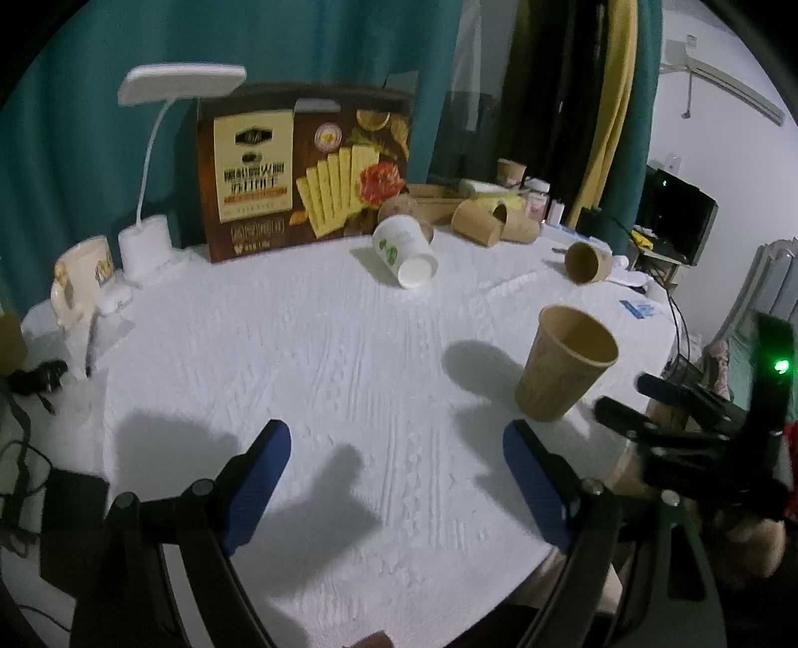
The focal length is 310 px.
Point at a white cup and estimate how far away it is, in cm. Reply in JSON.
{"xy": [400, 243], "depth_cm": 36.6}
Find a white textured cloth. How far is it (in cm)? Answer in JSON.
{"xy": [397, 523], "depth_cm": 17.0}
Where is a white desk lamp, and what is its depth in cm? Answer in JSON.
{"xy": [145, 243], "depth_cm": 32.2}
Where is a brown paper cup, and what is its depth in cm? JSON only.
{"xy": [566, 372], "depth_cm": 19.9}
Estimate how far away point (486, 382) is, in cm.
27.6
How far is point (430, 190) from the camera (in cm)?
62.4
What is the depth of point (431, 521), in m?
0.172
